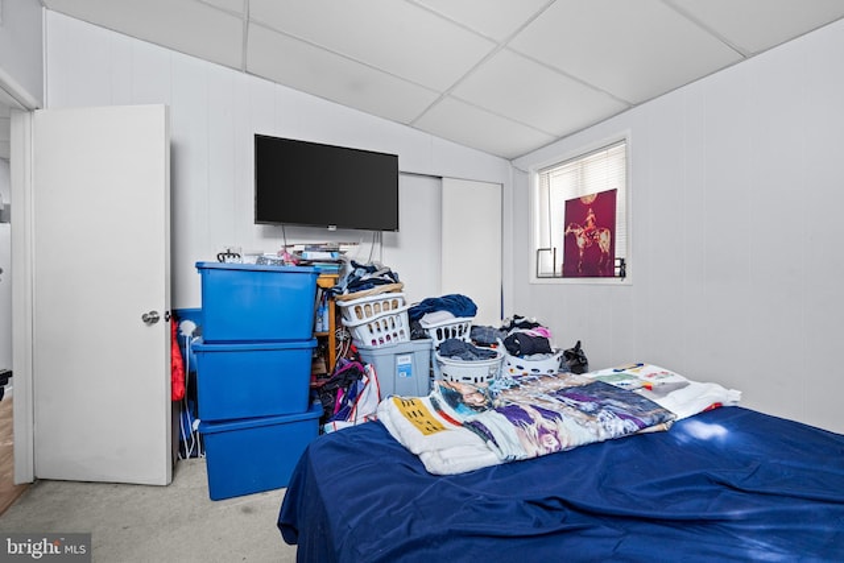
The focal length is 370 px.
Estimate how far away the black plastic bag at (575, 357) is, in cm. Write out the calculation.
Edges: (575, 342), (587, 372)
True size ≈ 22.2 cm
Apparent size = √((587 - 575)² + (372 - 342)²) = 32 px
Distance = focal length × true size / apparent size = 370 × 22.2 / 32 = 256.7 cm
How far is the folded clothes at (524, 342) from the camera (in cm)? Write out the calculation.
Edges: (504, 345), (549, 341)
True size ≈ 28.6 cm
Apparent size = √((549 - 504)² + (345 - 341)²) = 45 px
Distance = focal length × true size / apparent size = 370 × 28.6 / 45 = 235.2 cm
